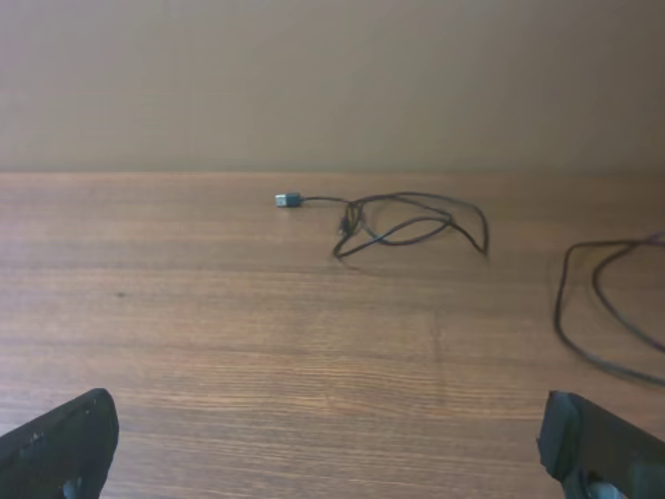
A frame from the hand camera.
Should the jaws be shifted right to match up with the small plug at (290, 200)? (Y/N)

N.

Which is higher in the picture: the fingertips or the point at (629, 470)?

The fingertips.

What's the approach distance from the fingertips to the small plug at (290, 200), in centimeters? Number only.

42.5

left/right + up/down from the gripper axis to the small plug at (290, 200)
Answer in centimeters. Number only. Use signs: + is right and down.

[-5.7, 9.5]

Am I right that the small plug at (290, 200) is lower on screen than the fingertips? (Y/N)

N.

